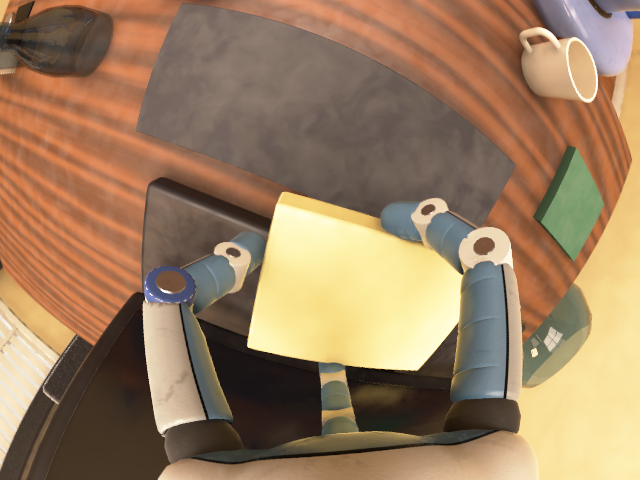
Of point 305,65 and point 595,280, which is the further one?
point 595,280

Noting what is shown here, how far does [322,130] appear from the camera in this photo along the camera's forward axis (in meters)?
0.256

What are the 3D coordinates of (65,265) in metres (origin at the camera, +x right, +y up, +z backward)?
(-0.591, -0.059, -0.355)

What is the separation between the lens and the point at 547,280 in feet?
1.309

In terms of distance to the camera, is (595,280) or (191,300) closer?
(191,300)

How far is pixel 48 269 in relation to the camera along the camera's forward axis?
1.187 feet

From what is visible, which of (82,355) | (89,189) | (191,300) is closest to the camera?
(191,300)

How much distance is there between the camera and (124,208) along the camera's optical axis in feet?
1.003

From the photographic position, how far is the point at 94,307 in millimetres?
410

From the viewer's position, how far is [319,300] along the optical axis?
0.127 metres

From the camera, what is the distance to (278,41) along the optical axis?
0.207 metres

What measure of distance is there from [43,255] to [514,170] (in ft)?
3.330

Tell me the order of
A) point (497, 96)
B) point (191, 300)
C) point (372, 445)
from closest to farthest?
point (372, 445) → point (191, 300) → point (497, 96)

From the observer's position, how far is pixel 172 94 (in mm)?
225

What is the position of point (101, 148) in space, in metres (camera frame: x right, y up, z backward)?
(-0.338, 0.141, -0.259)

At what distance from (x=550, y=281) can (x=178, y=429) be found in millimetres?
685

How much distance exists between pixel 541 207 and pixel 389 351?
399 millimetres

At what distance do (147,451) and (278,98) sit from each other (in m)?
0.376

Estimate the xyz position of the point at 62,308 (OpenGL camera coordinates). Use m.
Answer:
(-0.758, -0.202, -0.424)

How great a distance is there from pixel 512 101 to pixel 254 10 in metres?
0.367

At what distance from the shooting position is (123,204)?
11.92 inches

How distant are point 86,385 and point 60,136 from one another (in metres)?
0.411
